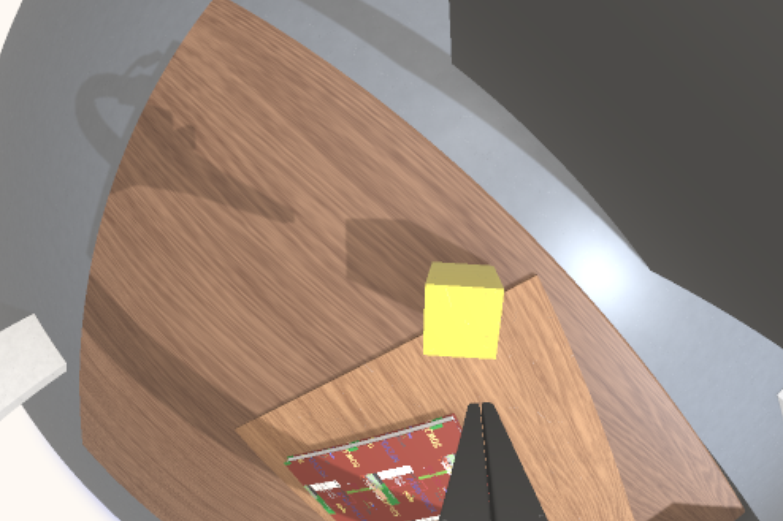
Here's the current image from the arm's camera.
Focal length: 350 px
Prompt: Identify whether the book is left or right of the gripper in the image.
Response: For the book, it's left.

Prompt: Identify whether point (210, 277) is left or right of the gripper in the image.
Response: For point (210, 277), it's left.

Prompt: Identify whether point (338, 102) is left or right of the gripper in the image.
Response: For point (338, 102), it's left.

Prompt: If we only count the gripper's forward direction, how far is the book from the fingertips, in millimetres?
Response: About 95 mm, forward only.

